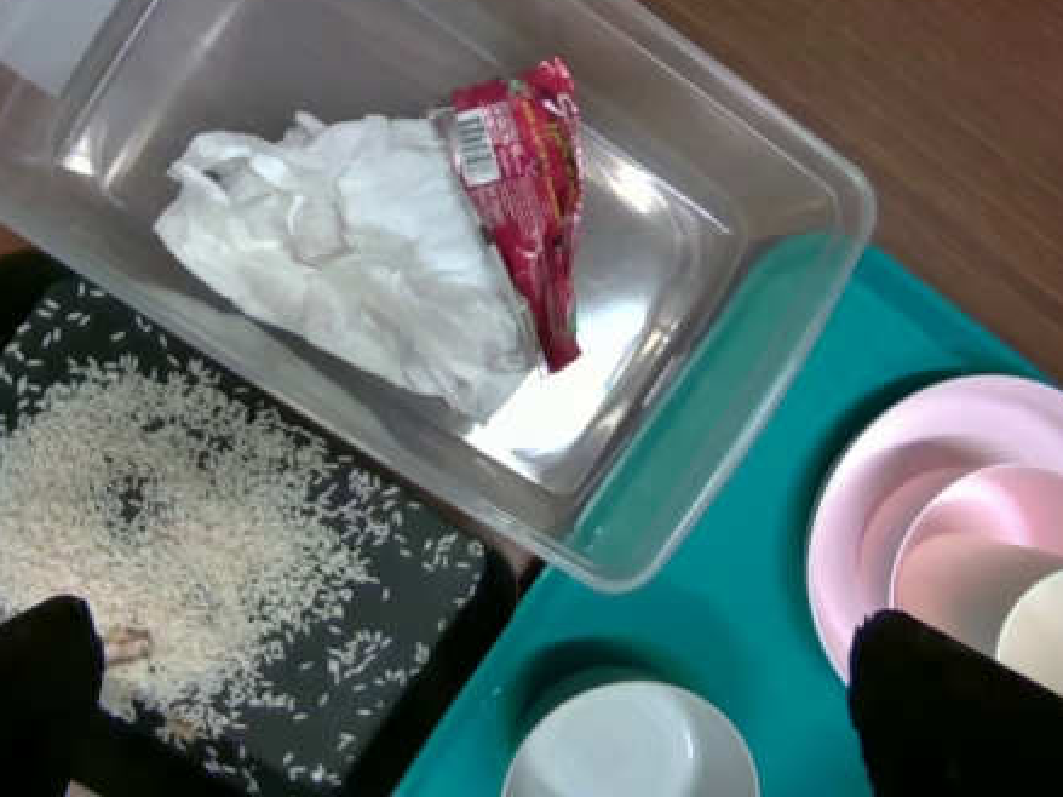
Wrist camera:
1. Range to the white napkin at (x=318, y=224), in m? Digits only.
0.339
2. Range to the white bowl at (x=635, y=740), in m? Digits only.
0.396
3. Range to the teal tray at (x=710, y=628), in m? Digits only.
0.402
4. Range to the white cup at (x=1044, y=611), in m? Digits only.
0.317
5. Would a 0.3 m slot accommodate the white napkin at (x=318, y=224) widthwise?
yes
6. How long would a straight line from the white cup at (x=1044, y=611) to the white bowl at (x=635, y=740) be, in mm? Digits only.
193
